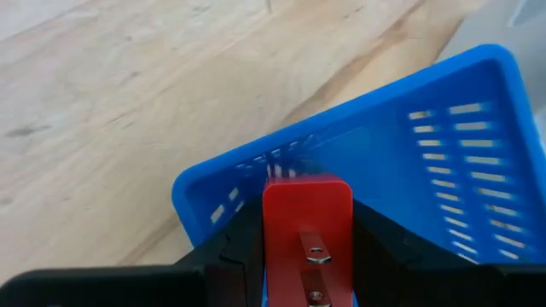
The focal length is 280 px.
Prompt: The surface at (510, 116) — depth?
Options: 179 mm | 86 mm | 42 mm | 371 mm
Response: 86 mm

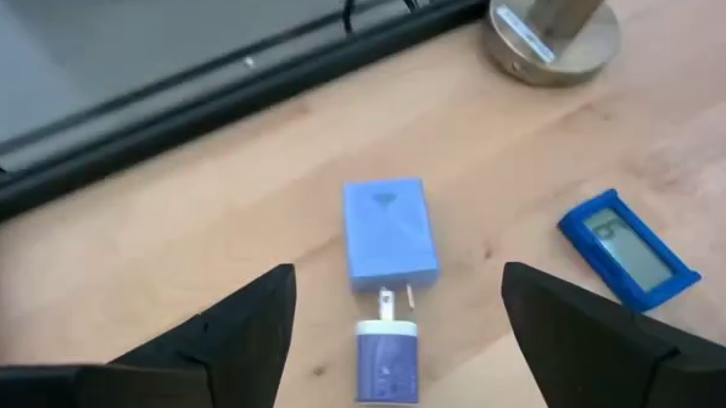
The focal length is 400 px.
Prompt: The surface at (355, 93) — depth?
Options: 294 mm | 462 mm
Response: 294 mm

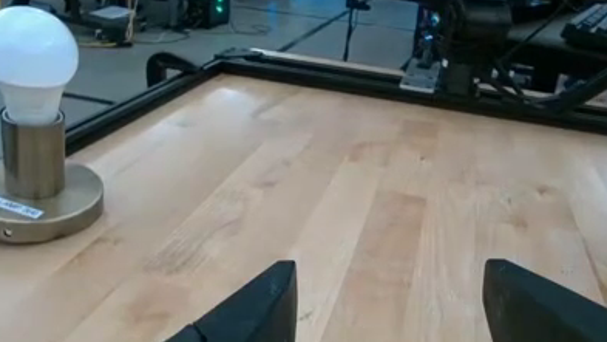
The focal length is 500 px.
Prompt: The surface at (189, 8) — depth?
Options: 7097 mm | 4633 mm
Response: 4633 mm

